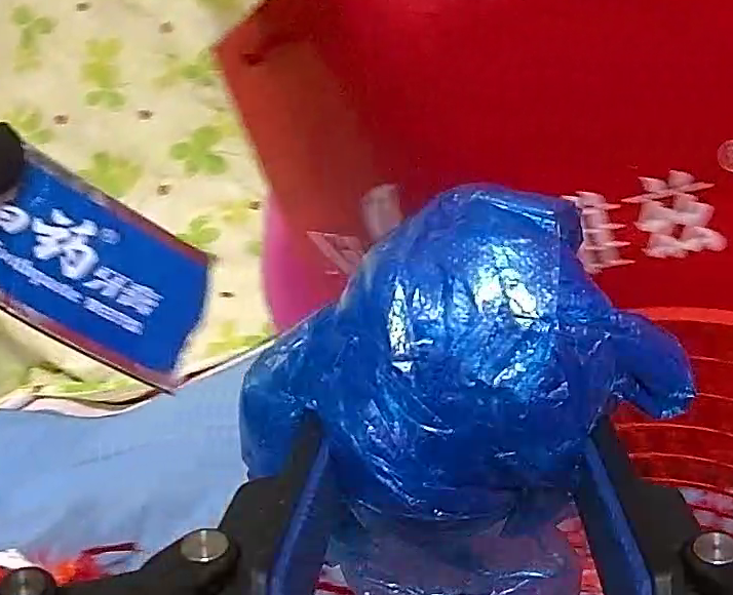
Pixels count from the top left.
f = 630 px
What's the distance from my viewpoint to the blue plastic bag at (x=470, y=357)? 10.3 centimeters.
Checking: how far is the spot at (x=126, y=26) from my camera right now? 103.5 centimeters.
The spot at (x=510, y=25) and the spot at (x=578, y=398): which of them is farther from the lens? The spot at (x=510, y=25).
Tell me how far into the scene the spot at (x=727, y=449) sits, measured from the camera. 23.0 centimeters.
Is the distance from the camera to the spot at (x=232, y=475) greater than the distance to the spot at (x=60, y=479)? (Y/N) N.
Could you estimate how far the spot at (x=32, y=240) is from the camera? 16.0 centimeters.
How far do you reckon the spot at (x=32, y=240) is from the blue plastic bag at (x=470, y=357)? 12.8 centimeters.
